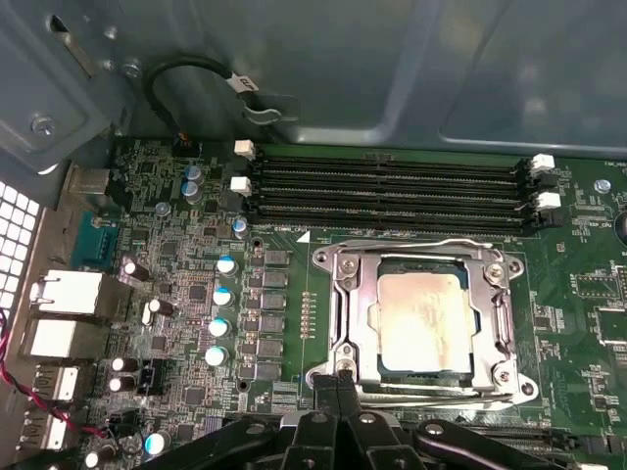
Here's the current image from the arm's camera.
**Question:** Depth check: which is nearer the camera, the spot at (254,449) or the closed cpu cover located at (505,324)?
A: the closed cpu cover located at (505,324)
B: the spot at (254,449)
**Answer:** B

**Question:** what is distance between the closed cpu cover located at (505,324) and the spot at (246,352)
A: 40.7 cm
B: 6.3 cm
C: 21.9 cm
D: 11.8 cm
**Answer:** D

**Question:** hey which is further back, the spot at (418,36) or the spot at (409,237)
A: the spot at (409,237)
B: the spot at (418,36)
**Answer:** A

